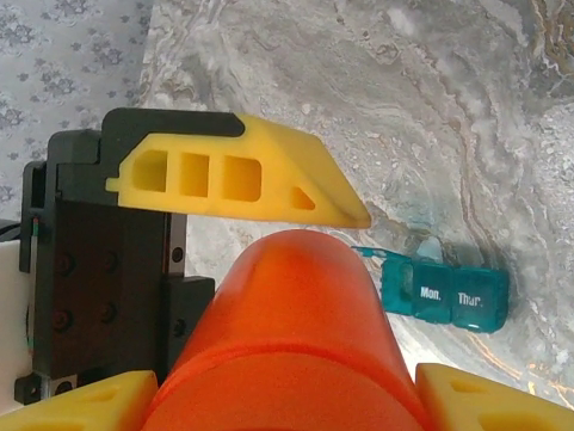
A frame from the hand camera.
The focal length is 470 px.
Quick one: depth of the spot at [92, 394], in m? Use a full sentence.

Relative to the camera, the spot at [92, 394] sits at a depth of 0.079 meters.

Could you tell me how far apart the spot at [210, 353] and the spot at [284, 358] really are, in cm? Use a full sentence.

In the real scene, the spot at [210, 353] and the spot at [284, 358] are separated by 1.3 centimeters, point to point.

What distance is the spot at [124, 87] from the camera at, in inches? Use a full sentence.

The spot at [124, 87] appears at a camera distance of 29.0 inches.

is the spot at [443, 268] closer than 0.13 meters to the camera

no

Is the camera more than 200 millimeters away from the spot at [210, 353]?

no

